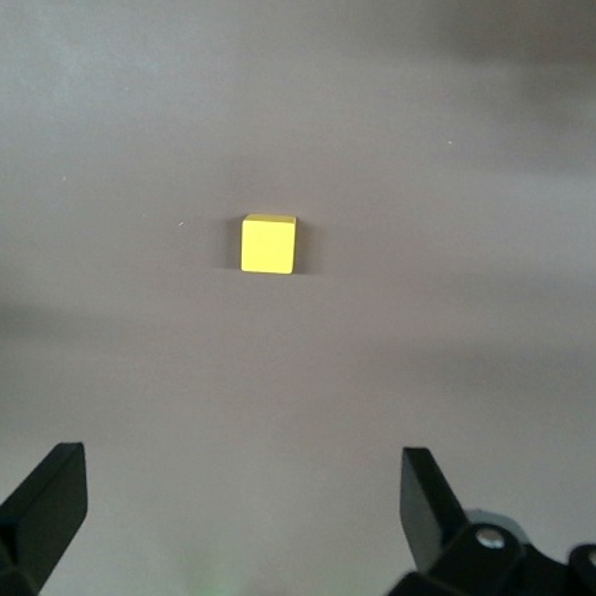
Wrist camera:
How should the jaws travel relative to themselves to get to the small bright yellow cube?
1 mm to the right, 48 mm up, 357 mm forward
